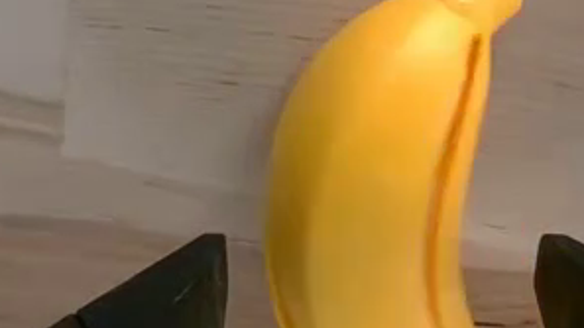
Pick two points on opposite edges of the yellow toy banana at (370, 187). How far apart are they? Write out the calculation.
Real span ≈ 3.1 cm
Endpoints: (271, 180), (463, 195)
Span in pixels = √((463 − 271)² + (195 − 180)²) = 193 px
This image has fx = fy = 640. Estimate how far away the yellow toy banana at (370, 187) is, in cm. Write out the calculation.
Depth = focal length × real span / span in pixels = 640 × 3.1 / 193 = 10.3 cm
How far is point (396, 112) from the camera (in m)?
0.095
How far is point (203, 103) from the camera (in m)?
0.122
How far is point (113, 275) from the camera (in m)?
0.143
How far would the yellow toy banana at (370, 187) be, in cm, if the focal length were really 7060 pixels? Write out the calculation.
Depth = focal length × real span / span in pixels = 7060 × 3.1 / 193 = 113.4 cm
